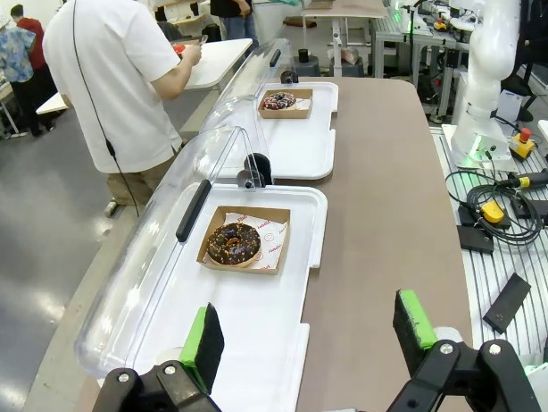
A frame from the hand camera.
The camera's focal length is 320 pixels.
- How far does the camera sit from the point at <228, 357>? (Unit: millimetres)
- 424mm
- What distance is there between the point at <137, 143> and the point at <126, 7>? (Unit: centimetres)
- 40.9cm
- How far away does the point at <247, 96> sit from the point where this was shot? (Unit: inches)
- 23.6in
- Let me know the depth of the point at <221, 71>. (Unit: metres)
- 1.258m
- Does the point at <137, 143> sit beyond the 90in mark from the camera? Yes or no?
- no
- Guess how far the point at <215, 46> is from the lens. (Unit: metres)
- 1.536m
